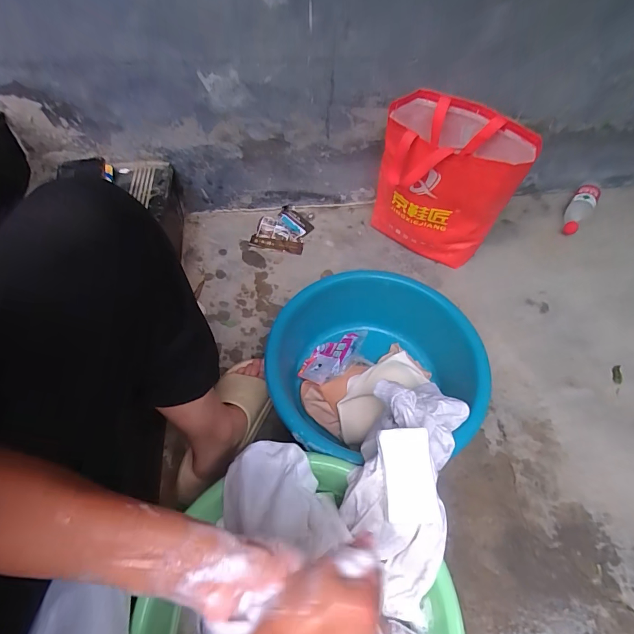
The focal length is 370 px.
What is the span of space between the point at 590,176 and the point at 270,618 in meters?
1.342

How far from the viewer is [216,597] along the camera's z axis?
11.98 inches

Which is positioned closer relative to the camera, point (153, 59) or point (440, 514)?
point (440, 514)

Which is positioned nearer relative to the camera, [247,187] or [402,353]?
[402,353]

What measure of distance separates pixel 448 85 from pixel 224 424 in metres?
0.956

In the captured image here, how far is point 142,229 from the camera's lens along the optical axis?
37.2cm

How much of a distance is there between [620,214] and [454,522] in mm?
970

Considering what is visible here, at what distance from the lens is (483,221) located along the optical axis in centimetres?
83.5

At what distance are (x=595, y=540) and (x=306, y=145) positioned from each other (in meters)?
0.959

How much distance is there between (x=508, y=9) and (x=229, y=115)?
2.010ft

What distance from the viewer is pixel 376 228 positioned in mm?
1007

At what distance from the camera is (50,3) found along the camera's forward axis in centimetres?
62.0

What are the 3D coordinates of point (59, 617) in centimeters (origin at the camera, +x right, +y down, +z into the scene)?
(-27.0, 31.6, 39.3)

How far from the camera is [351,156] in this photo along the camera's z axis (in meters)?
0.942

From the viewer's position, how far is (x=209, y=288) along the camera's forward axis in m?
0.877

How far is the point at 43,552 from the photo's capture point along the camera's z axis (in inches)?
11.16

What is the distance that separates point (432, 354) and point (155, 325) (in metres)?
0.529

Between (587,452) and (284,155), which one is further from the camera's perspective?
(284,155)

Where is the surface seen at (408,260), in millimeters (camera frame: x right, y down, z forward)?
(235, -144, 959)

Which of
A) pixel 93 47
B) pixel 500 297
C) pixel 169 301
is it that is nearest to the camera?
pixel 169 301

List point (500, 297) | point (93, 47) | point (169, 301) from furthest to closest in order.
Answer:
1. point (500, 297)
2. point (93, 47)
3. point (169, 301)

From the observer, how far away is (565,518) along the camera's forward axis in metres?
0.623

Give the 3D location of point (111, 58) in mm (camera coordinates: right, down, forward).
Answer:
(-380, -478, 691)
